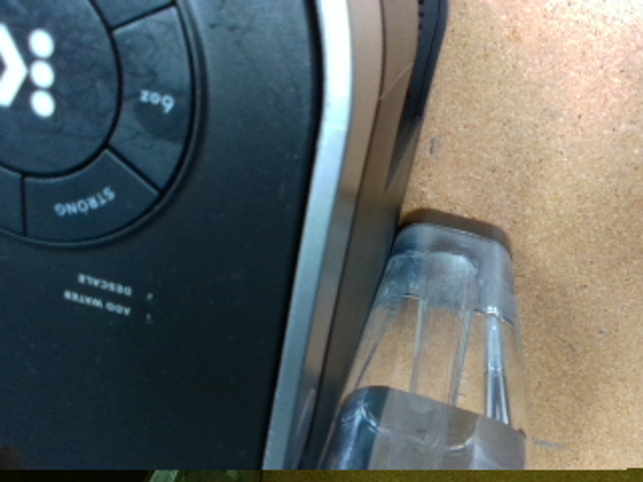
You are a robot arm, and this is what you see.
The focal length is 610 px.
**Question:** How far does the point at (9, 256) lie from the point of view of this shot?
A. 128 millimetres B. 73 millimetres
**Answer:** A

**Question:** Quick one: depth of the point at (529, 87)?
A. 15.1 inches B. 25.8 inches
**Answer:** A

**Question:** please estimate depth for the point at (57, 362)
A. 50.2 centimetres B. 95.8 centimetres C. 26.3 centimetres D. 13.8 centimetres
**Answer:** D

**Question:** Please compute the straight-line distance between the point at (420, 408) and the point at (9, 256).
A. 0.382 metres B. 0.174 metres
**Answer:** B

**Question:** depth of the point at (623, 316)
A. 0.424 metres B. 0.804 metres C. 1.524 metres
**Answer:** A

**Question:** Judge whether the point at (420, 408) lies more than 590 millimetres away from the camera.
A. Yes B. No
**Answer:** B

